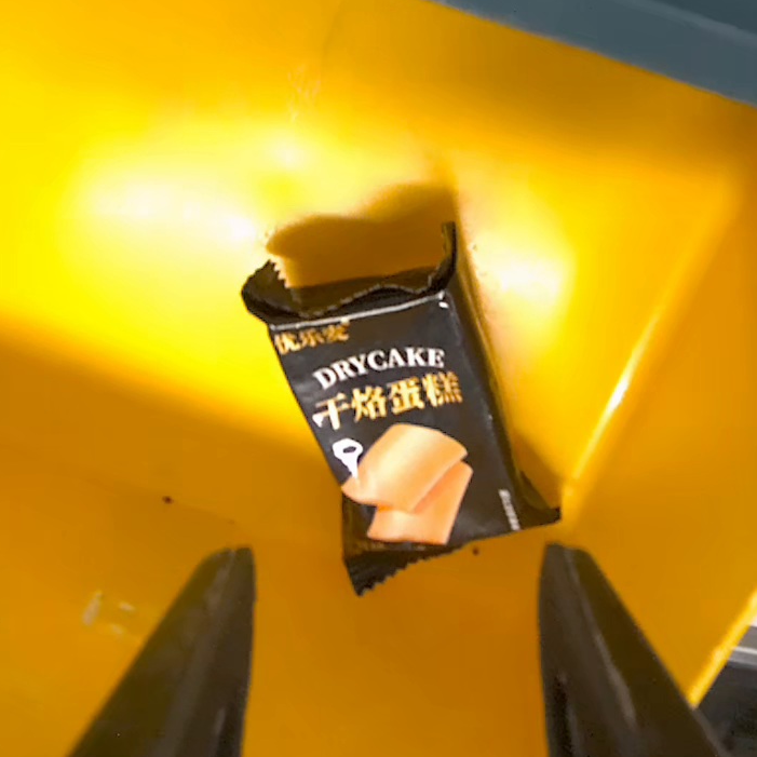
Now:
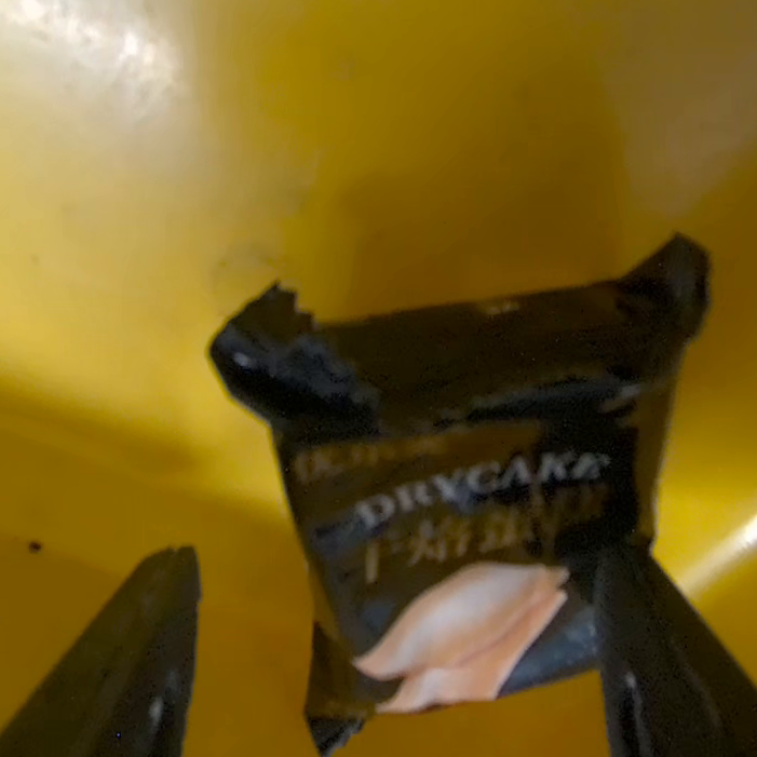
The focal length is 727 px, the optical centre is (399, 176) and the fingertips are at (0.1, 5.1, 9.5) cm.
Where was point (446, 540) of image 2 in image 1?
[372, 403]
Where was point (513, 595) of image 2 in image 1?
[431, 454]
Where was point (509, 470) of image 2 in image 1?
[389, 356]
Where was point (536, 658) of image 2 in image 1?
[468, 515]
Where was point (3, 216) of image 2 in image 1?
[148, 282]
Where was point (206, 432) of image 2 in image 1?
[247, 403]
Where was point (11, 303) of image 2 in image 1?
[143, 333]
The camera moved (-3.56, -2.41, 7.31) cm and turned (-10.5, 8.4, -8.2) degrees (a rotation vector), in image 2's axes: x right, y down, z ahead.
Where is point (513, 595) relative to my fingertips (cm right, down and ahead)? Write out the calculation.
Match in image 1: (431, 454)
Lens distortion: small
Without the rotation = (431, 454) rotated by (10.5, -8.4, 8.2) degrees = (296, 306)
Parallax in y = 306 - 595 = -289 px
Pixels from centre = 306 - 176 = 130 px
Depth = (focal length * move down - pixels from centre * move ahead) / parallax = (727 * (-2.41) - 130 * 7.31) / (-289) = (-1752.07 - 950.3) / (-289) = -2702.37 / (-289) = 9.4 cm
Right of the camera ~ 1.5 cm
Down from the camera ~ 5.0 cm
Offset = (right, down, depth) - fingertips = (1.5, 5.0, 9.4) - (0.1, 5.1, 9.5) = (1.4, -0.1, -0.1) cm
Is that point where the fingertips would close? yes
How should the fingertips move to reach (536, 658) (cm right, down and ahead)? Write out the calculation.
Match in image 1: (468, 515)
Lens distortion: small
Without the rotation = (468, 515) rotated by (10.5, -8.4, 8.2) degrees = (323, 363)
Parallax in y = 363 - 658 = -295 px
Pixels from centre = 363 - 176 = 187 px
Depth = (focal length * move down - pixels from centre * move ahead) / parallax = (727 * (-2.41) - 187 * 7.31) / (-295) = (-1752.07 - 1366.97) / (-295) = -3119.04 / (-295) = 10.6 cm
Right of the camera ~ 2.0 cm
Down from the camera ~ 6.6 cm
Offset = (right, down, depth) - fingertips = (2.0, 6.6, 10.6) - (0.1, 5.1, 9.5) = (1.9, 1.5, 1.1) cm
Is that point where the fingertips would close? no
